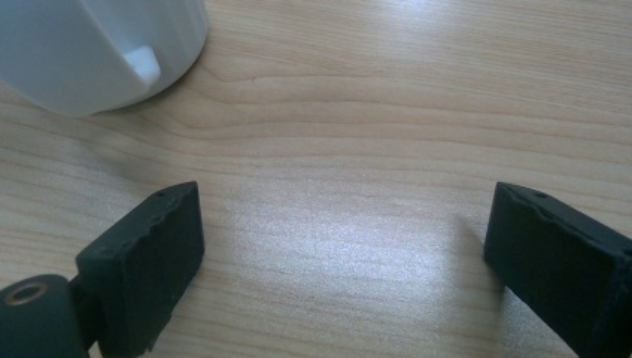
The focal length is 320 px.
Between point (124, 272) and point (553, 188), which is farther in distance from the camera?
point (553, 188)

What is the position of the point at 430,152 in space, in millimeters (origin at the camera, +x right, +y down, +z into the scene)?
(42, -10, 118)

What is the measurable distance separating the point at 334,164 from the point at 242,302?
0.054m

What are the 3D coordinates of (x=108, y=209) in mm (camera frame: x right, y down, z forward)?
(-69, 10, 107)

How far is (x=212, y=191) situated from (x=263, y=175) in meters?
0.018

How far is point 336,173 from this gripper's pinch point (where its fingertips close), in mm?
11

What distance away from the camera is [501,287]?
3.81 inches

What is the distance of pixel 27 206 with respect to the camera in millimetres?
108

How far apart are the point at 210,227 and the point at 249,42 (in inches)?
3.38

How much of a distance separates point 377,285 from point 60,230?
4.06 inches

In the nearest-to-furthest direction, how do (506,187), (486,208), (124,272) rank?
1. (124,272)
2. (506,187)
3. (486,208)

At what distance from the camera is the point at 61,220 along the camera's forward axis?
10.6 cm

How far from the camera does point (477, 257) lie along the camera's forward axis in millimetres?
101

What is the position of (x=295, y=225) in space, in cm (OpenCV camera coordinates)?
(-0.6, 1.5, 10.5)

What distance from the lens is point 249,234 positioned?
10.4 centimetres

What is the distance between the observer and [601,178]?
0.113 meters

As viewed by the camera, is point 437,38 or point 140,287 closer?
point 140,287

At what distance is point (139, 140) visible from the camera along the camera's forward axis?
4.72 inches

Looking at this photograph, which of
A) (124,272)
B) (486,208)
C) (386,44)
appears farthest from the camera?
(386,44)

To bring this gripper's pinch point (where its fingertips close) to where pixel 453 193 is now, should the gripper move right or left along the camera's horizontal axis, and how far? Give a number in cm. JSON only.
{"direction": "right", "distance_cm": 3.9}

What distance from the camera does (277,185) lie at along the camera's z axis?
0.112 m

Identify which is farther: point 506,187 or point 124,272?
point 506,187

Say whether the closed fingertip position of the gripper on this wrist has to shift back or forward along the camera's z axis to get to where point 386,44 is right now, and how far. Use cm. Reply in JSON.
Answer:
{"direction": "forward", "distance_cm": 3.1}

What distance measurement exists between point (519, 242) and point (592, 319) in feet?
0.067

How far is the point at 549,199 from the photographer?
0.077 m

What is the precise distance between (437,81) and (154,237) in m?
0.119

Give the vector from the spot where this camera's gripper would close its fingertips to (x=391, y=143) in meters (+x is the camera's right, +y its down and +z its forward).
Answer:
(0.019, -0.021, 0.007)
